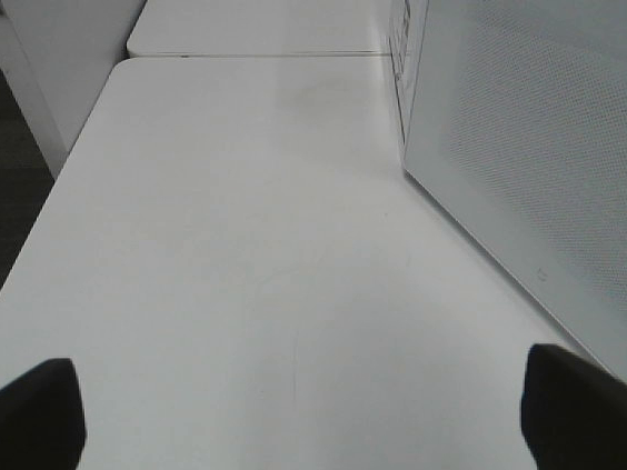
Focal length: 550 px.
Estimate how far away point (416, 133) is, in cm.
49.8
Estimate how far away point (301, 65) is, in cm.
69.4
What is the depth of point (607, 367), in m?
0.380
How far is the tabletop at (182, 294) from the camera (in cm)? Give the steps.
Physical size: about 42.1 cm
Edge pixels: (1, 294), (519, 294)
Size in the image = 519 - 1 = 518 px
Depth = focal length * physical size / size in the image = 550 * 42.1 / 518 = 44.7 cm
